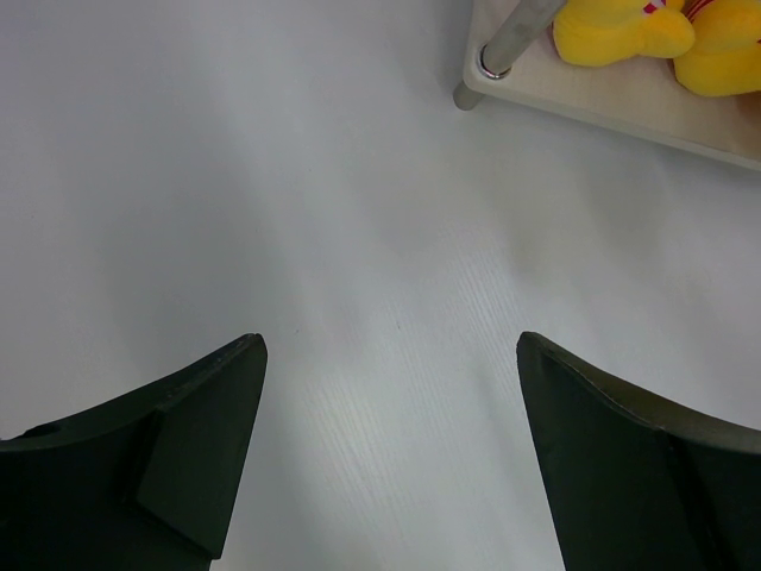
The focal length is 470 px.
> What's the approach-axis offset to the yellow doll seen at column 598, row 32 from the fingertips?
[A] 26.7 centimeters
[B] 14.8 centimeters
[A]
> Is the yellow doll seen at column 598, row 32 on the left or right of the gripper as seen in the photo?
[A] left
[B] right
[B]
